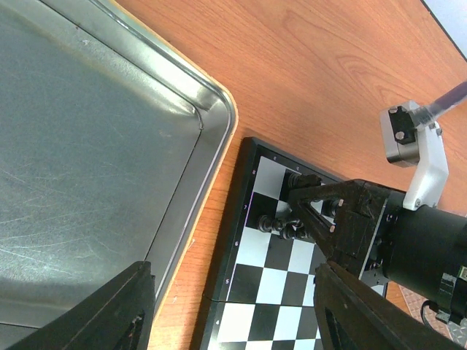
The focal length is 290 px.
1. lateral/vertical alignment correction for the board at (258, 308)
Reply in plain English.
Aligning the claw with the board at (258, 308) in the gripper's own frame takes 0.9 inches right and 5.6 inches down.
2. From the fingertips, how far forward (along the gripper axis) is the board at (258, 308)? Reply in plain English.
In the gripper's forward direction, the gap from the tips to the board at (258, 308) measures 4.4 inches.
